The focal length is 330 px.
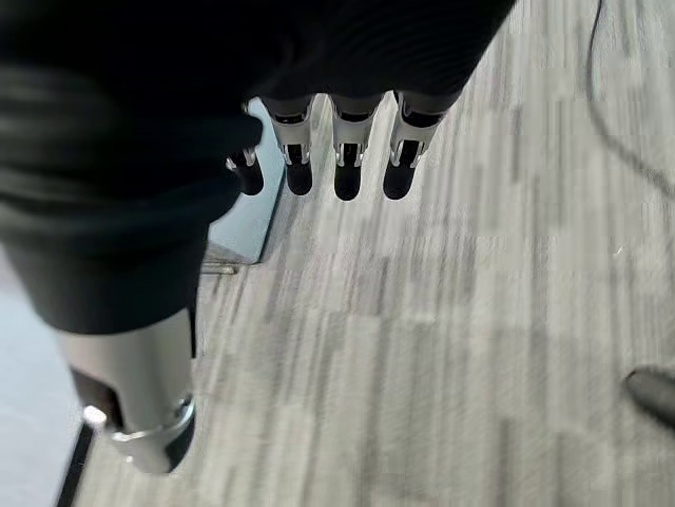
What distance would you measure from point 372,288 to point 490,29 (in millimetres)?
683

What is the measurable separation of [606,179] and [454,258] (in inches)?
10.59

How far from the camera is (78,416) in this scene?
3.308 feet

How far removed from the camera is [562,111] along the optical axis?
637 millimetres

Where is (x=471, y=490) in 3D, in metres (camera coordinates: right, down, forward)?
(0.235, 0.346, 0.520)

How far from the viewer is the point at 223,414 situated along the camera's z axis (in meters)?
0.897

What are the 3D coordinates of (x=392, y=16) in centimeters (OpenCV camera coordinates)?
(1.4, -4.8, 6.3)

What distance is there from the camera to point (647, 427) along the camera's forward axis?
1.407 ft

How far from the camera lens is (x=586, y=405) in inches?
18.63

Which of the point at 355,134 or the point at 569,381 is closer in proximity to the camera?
the point at 355,134

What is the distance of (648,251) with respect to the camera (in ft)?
1.600

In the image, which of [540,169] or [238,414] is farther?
[238,414]

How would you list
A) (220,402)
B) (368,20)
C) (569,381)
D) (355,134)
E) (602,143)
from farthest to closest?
(220,402) → (602,143) → (569,381) → (355,134) → (368,20)

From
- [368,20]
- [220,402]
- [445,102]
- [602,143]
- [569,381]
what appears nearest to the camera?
[368,20]

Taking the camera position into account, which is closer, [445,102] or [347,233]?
[445,102]

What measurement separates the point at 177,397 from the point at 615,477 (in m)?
0.604

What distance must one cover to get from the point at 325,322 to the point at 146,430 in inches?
28.69

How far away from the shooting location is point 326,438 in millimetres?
699

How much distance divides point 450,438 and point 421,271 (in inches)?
12.08

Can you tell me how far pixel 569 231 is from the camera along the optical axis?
558mm

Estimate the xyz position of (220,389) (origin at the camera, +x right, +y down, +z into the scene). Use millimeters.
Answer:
(-281, 337, 934)

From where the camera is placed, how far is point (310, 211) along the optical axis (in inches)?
37.32

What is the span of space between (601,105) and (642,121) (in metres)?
0.077
